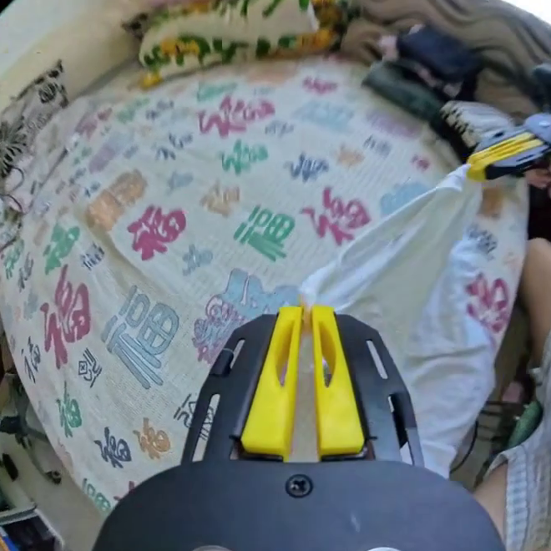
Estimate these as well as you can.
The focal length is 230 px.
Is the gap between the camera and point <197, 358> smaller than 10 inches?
No.
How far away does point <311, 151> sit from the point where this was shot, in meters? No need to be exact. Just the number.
0.58
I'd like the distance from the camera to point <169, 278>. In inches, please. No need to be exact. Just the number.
19
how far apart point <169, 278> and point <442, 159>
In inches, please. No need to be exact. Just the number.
33
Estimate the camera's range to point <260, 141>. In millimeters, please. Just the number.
606
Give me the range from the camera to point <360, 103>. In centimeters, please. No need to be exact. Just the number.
68
